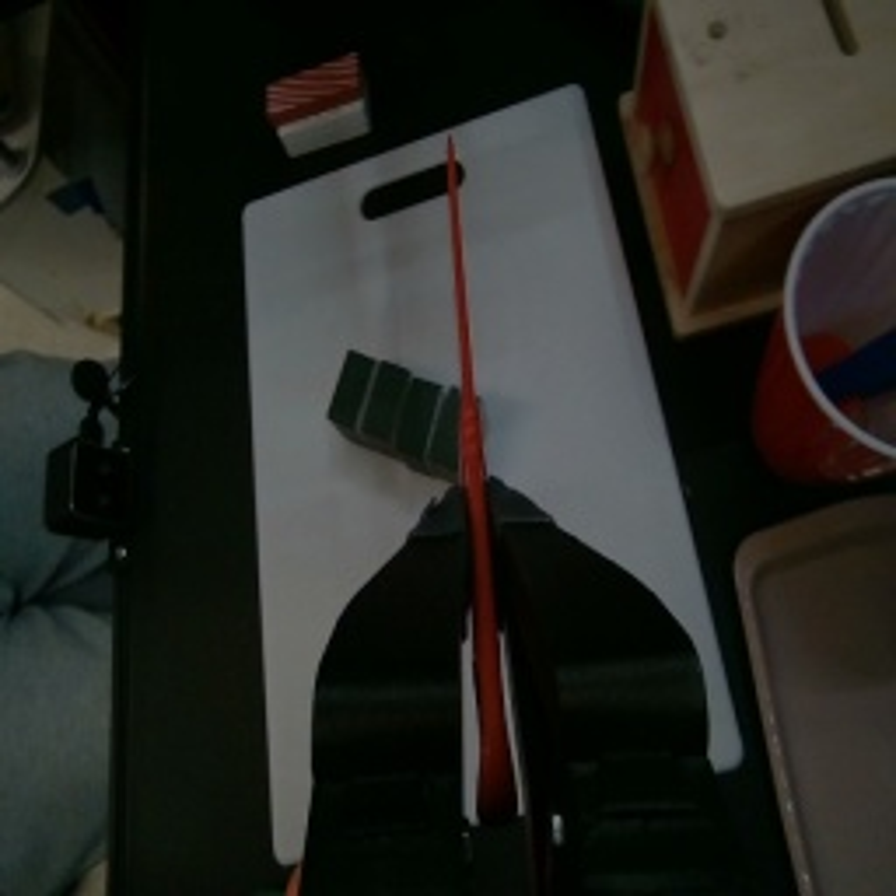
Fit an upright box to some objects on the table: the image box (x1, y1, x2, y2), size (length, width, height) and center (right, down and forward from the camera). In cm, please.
1. red and white block: [266, 52, 371, 158]; [7.5, 2.9, 3.9]; [-9.9, -19.8, 43.3] cm

